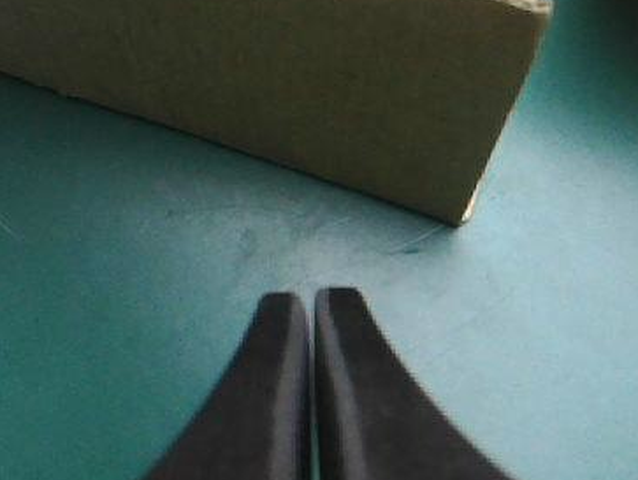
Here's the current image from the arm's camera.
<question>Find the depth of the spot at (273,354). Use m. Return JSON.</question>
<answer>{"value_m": 0.10}</answer>
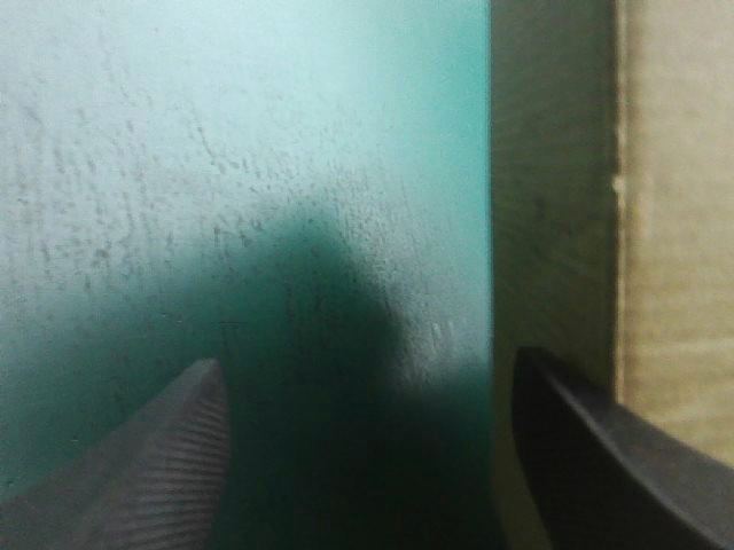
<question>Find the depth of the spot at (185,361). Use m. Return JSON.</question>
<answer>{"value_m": 0.32}</answer>
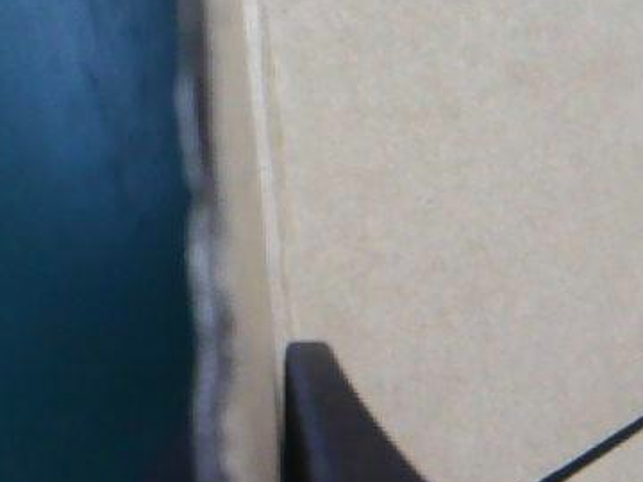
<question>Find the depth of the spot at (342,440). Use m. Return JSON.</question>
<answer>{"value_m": 0.09}</answer>
